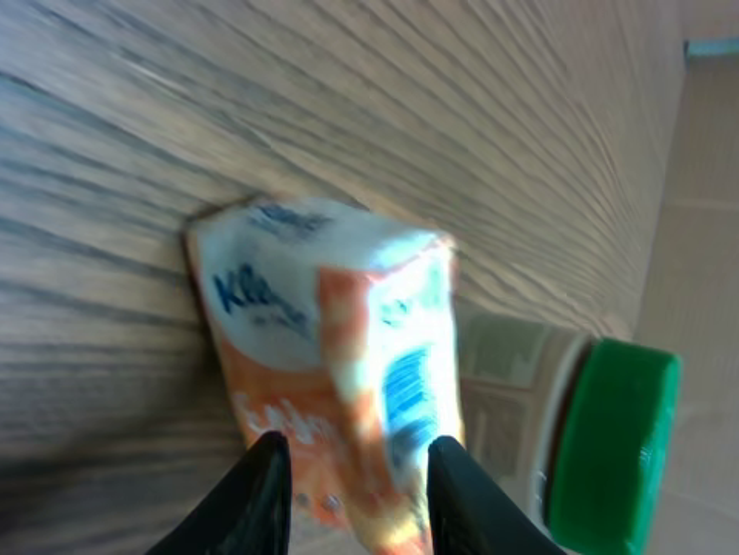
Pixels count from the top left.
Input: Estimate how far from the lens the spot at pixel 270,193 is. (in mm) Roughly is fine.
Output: 121 millimeters
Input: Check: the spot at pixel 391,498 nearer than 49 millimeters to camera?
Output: no
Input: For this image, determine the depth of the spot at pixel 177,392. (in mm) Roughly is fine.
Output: 109 millimeters
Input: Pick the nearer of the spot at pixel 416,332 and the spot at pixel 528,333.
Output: the spot at pixel 416,332
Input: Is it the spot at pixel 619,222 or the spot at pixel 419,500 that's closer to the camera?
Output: the spot at pixel 419,500
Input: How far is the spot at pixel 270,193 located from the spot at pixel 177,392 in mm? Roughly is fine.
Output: 51 millimeters
